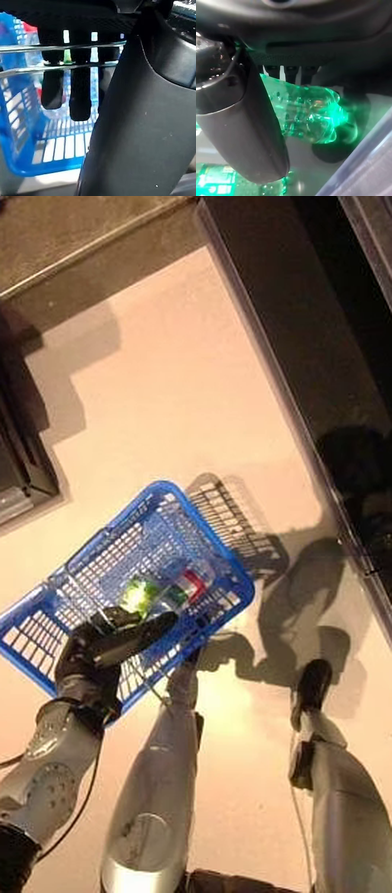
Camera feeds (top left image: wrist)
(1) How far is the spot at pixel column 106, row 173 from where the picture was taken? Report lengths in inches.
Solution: 3 inches
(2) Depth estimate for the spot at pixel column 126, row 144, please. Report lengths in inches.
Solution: 3 inches
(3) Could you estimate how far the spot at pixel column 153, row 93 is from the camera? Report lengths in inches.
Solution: 3 inches
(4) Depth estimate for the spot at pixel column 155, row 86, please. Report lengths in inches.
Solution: 3 inches
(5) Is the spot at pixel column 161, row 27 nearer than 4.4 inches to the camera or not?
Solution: Yes
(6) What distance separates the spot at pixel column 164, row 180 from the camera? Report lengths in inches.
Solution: 3 inches
